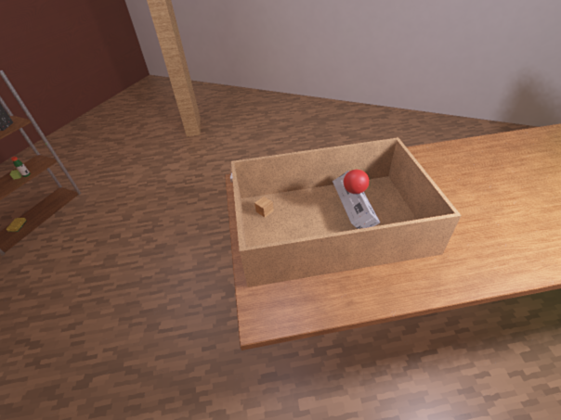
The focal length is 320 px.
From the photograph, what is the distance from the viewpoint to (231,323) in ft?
5.321

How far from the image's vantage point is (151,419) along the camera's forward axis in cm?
133.7

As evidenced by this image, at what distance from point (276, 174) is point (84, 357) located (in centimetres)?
128.9

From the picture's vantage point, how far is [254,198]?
1218 millimetres

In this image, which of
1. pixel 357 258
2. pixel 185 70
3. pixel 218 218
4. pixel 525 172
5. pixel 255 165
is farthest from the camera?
pixel 185 70

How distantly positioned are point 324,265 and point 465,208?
0.576m

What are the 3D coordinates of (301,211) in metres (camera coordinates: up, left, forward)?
(-0.007, -0.074, 1.155)

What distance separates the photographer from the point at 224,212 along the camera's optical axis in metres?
2.191

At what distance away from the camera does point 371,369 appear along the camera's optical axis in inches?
56.48

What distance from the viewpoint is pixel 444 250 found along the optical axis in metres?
0.983

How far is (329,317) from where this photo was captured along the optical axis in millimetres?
869

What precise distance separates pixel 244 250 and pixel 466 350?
1.247 m

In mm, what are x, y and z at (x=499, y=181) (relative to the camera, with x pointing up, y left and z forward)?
(108, -817, 1220)

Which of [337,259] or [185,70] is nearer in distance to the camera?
[337,259]

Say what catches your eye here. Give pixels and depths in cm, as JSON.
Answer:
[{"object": "block", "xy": [264, 207], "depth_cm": 111.7}, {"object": "box", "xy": [356, 206], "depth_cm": 104.6}]

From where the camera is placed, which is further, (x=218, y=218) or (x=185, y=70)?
(x=185, y=70)

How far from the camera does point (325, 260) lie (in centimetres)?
91.6

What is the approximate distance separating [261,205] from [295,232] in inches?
6.02
